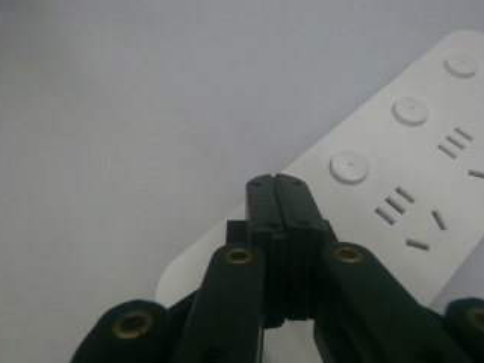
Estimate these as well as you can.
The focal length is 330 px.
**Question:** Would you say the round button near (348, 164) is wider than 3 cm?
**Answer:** no

